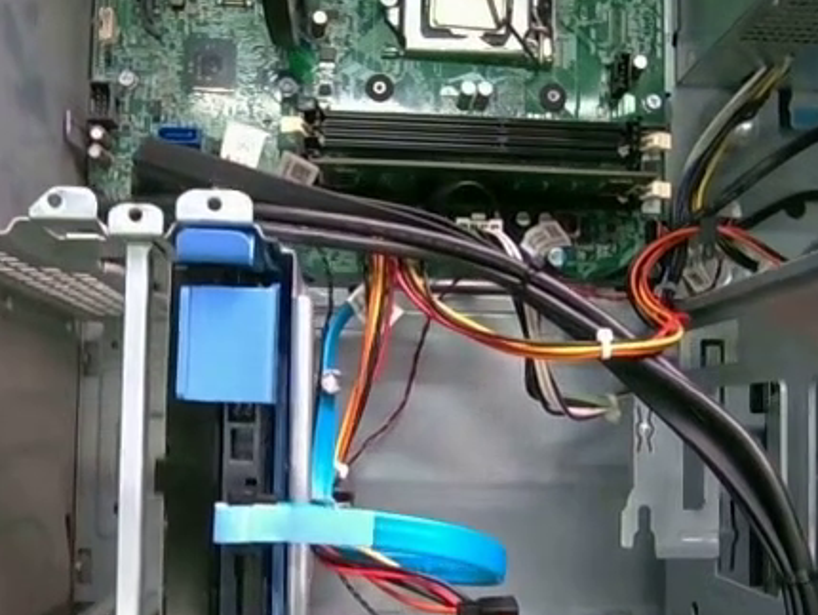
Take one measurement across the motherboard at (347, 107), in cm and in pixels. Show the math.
True span ~ 24.1 cm
Edges: (90, 107), (662, 107)
Apparent span = 662 - 90 = 572 px
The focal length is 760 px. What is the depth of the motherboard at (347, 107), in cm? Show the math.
Depth = focal length * true span / apparent span = 760 * 24.1 / 572 = 32.0 cm
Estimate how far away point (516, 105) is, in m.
0.32
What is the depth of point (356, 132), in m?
0.31
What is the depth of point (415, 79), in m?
0.32
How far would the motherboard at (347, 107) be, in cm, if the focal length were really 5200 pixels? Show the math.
Depth = focal length * true span / apparent span = 5200 * 24.1 / 572 = 219.1 cm
